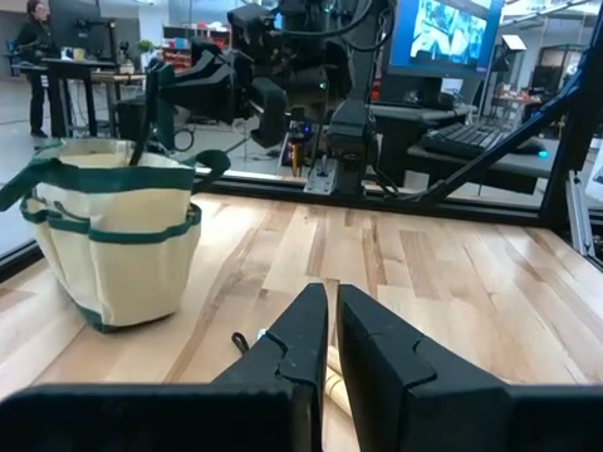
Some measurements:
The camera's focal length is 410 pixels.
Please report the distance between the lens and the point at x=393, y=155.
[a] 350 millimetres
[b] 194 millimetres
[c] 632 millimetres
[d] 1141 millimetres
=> [d] 1141 millimetres
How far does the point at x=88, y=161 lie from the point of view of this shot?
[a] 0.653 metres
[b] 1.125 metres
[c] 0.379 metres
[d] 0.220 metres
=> [c] 0.379 metres
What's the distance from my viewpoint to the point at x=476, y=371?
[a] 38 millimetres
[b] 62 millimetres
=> [b] 62 millimetres
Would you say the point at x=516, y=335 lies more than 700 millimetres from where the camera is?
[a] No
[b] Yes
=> [a] No
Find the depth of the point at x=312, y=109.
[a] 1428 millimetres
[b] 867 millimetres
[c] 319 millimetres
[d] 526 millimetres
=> [d] 526 millimetres
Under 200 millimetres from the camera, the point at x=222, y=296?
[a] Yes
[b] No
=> [b] No
